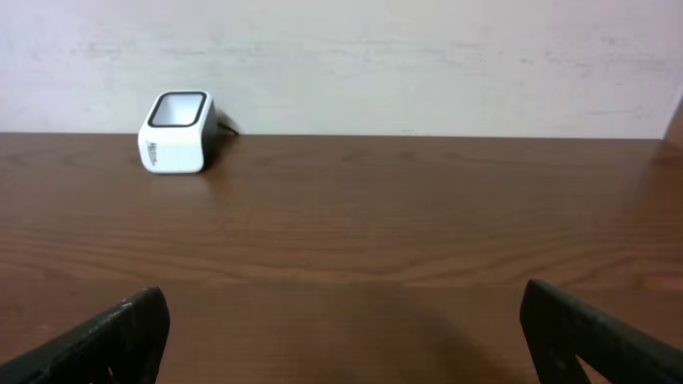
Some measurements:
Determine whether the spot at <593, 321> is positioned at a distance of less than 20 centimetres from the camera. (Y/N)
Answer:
Y.
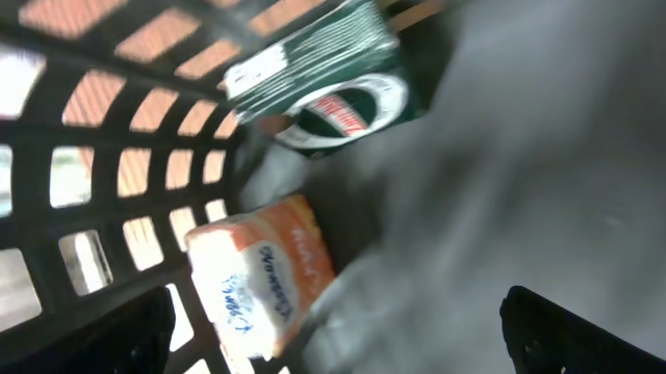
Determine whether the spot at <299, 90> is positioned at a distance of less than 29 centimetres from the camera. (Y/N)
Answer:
Y.
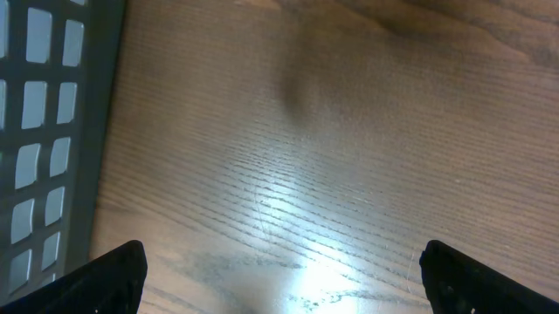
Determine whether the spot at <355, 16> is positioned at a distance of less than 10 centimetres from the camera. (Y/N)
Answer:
N.
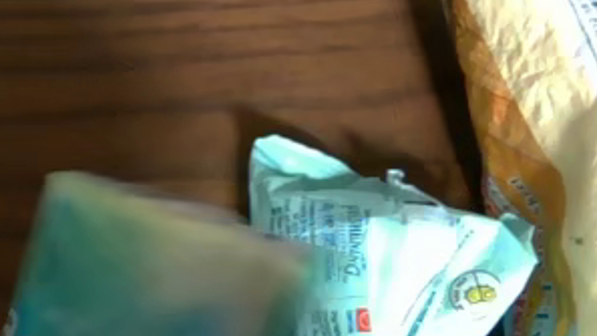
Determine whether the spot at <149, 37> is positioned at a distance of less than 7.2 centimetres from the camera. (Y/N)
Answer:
N.
